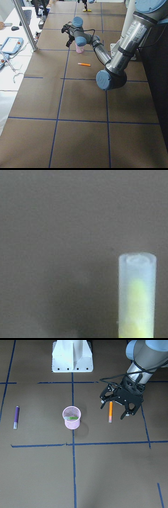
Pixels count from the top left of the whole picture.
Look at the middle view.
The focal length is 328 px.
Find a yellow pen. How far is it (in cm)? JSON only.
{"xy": [137, 322], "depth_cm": 13.4}
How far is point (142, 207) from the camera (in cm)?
14.0
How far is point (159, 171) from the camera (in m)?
0.137
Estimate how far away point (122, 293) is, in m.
0.134
